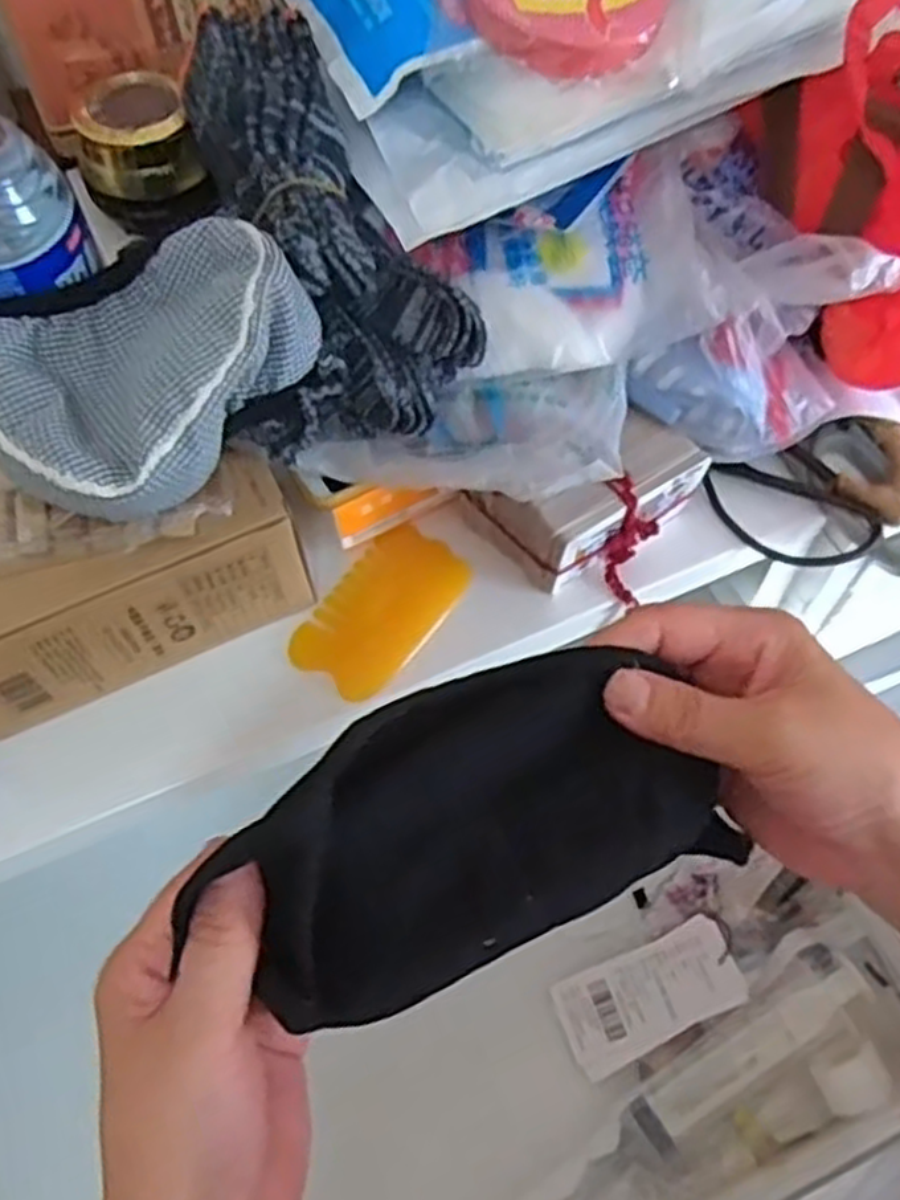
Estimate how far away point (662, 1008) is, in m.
0.517
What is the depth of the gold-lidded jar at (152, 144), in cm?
45.0
